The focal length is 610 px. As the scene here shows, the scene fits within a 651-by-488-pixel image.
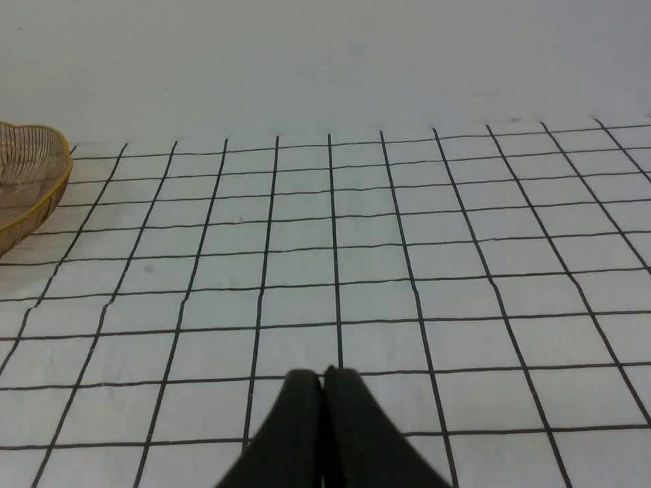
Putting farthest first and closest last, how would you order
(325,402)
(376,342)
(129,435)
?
(376,342) → (129,435) → (325,402)

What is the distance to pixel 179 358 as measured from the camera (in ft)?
1.090

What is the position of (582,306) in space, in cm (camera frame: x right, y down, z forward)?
(14.7, 3.6, 35.9)

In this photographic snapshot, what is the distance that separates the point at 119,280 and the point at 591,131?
41.8cm

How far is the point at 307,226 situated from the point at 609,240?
20.1cm

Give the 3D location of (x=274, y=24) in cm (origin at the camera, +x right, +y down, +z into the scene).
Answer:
(-4.3, -18.4, 51.7)

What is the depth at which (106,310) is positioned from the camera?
14.56 inches

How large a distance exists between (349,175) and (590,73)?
9.27 inches

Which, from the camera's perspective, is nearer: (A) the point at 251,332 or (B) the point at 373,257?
(A) the point at 251,332

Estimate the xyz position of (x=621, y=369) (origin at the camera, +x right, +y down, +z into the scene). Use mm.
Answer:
(149, 63, 317)

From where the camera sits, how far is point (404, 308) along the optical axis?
0.363 metres

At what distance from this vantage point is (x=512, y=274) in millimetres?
387

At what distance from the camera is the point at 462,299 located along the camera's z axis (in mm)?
366

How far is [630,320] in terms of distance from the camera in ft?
1.139

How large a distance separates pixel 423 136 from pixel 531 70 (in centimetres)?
10.7

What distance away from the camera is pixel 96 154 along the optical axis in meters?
0.558

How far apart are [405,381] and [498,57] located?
340mm

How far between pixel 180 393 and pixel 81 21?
35.6 cm

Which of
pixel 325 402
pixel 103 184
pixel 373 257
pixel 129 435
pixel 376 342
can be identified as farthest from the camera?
pixel 103 184

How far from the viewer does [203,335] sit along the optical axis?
1.140 feet

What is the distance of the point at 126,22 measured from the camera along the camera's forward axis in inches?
20.29

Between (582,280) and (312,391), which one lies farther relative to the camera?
(582,280)
